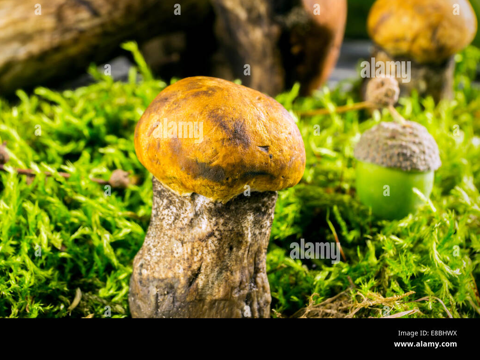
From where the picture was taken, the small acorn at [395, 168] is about 13.9 cm away.
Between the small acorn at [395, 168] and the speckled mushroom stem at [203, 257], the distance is 5.3 cm.
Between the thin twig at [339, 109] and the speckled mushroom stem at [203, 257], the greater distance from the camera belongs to the thin twig.
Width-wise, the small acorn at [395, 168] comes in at 1.9 cm.
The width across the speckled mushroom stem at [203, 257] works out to 3.2 cm.
